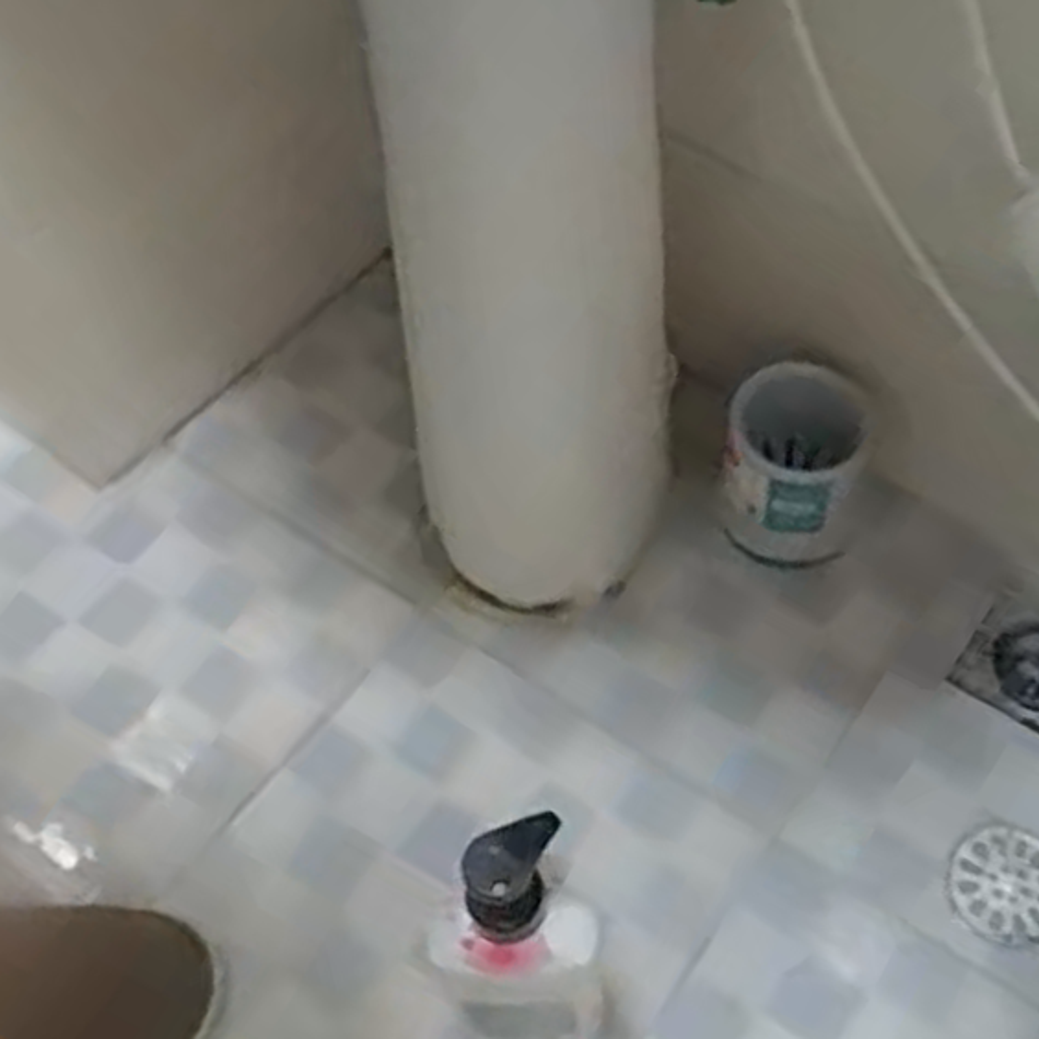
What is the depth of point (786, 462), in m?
0.909
